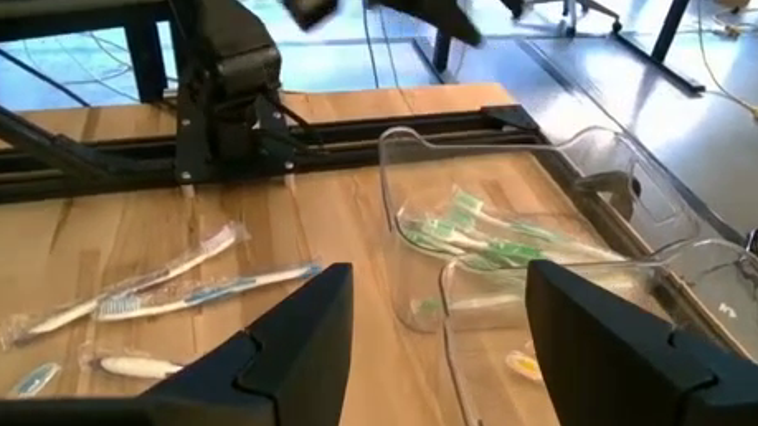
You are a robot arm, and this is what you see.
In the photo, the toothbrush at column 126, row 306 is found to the left of the gripper.
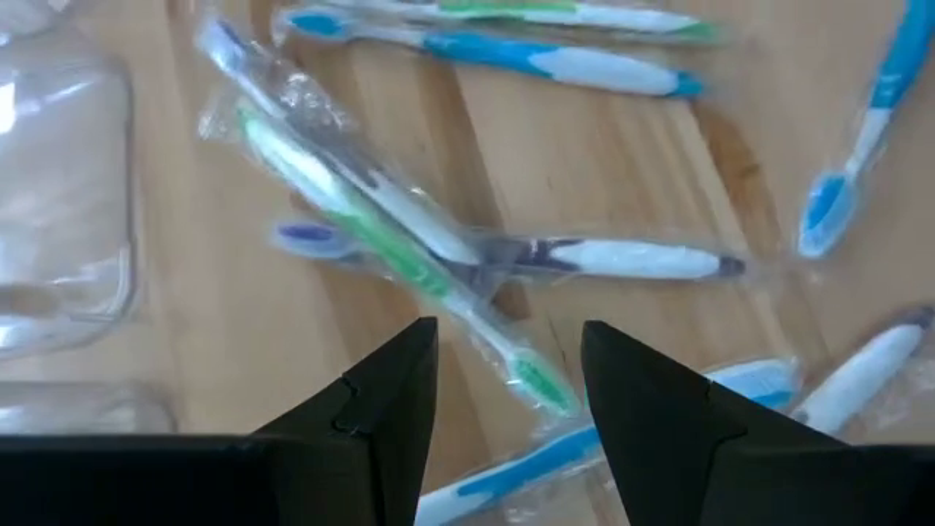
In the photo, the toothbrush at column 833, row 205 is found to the right of the gripper.
